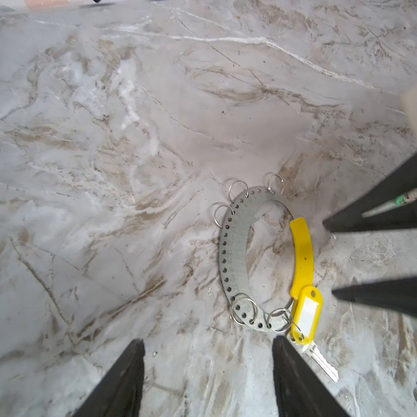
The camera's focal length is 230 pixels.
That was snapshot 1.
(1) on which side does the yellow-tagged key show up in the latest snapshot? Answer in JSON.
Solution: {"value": "right"}
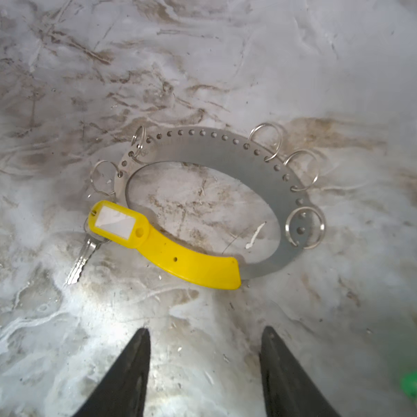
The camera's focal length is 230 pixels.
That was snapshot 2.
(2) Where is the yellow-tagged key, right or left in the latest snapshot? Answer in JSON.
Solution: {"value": "left"}
